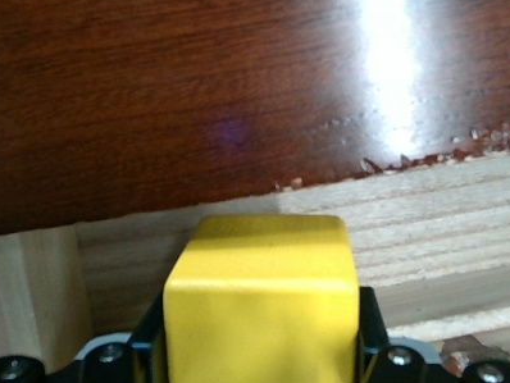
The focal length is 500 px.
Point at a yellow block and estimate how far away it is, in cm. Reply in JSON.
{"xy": [263, 287], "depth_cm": 13.0}
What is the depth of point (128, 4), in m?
0.136
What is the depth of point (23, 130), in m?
0.135
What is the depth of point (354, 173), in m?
0.145
